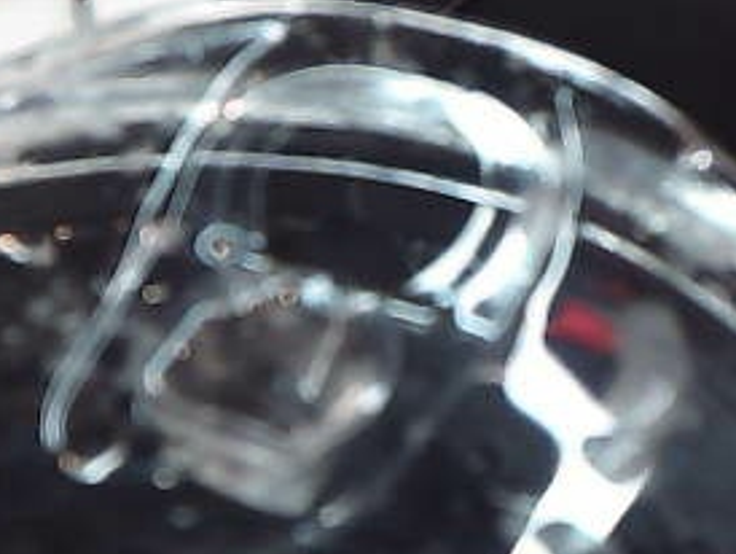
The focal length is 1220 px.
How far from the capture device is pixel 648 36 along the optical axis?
1.018 ft

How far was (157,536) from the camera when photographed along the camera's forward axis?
194 mm

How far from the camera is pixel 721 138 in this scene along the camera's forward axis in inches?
11.21

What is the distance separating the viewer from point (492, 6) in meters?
0.31

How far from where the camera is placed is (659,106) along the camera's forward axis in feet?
0.95
